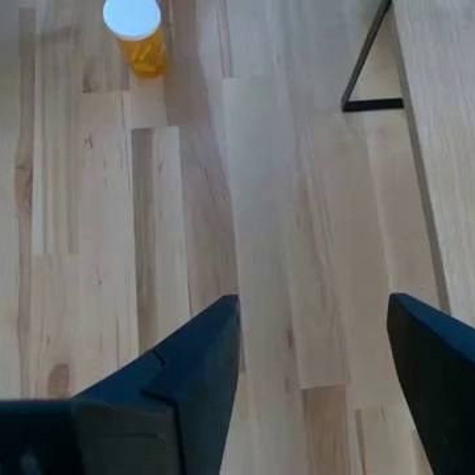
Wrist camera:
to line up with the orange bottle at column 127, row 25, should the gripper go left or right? Left.
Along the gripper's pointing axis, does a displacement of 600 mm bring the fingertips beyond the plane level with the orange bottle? Yes.
